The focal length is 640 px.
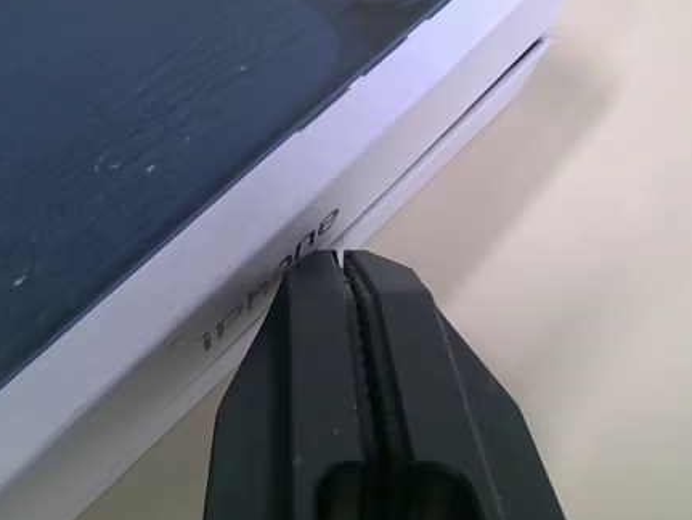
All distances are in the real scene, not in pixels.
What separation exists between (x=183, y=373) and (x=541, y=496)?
0.168ft

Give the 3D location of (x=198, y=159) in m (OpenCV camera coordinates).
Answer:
(-0.020, -0.013, 0.084)

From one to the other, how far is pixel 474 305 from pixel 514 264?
1.5 centimetres

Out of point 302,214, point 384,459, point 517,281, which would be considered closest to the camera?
point 384,459

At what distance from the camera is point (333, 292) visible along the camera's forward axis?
0.262ft

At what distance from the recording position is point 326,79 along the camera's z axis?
0.091 m

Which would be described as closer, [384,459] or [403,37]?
[384,459]

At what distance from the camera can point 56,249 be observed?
0.250 ft

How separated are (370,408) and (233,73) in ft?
0.169

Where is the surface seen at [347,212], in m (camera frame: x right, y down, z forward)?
(0.000, -0.008, 0.101)

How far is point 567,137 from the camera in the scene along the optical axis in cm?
16.3

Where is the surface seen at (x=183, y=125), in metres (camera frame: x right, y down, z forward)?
(-0.022, -0.018, 0.085)

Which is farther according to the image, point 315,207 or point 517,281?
point 517,281

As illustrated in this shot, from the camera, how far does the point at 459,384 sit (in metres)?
0.068

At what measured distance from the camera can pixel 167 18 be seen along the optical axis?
9.2 centimetres

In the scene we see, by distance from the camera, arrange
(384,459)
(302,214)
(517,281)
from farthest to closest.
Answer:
(517,281) > (302,214) > (384,459)

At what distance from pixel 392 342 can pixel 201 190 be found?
3.2 centimetres

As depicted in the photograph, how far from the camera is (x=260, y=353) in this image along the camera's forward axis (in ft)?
0.239

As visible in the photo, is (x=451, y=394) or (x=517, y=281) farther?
(x=517, y=281)

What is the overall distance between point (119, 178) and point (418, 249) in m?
0.077

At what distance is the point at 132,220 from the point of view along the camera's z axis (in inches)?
3.10

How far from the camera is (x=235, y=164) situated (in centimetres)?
8.4

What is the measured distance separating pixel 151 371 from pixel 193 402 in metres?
0.023
